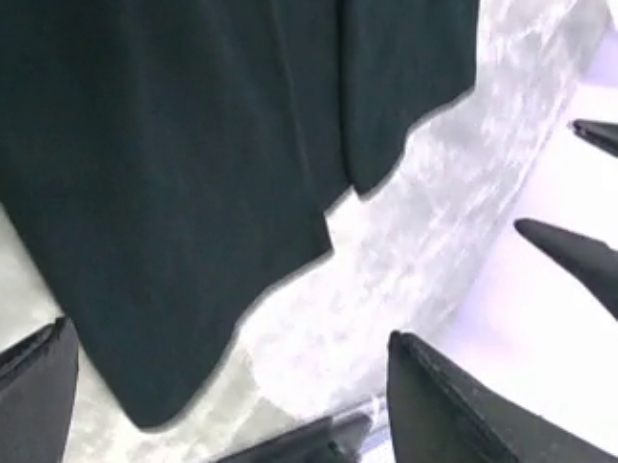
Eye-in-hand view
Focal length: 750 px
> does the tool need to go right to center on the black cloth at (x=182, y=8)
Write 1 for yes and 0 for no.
0
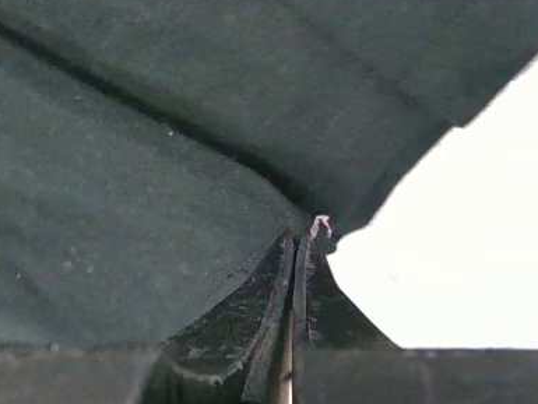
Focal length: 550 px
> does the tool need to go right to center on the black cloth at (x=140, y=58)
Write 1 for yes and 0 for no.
0
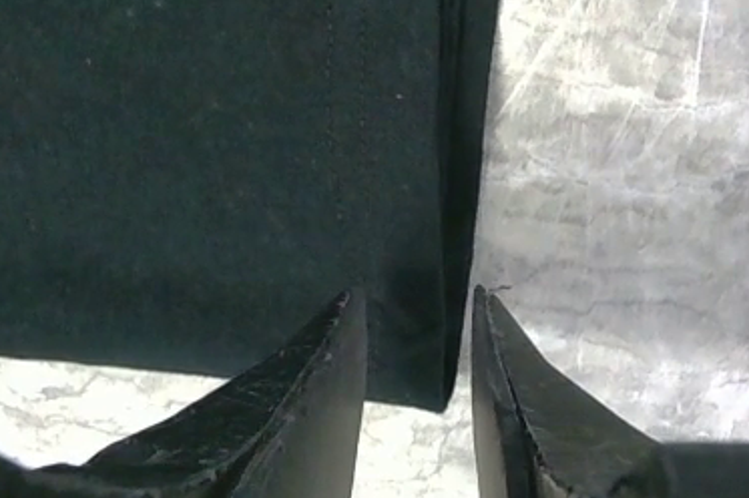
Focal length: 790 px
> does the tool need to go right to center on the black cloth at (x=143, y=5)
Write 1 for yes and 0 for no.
0
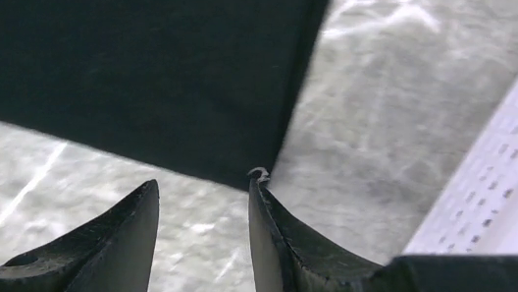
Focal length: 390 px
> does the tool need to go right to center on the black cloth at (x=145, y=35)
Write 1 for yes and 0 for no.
0
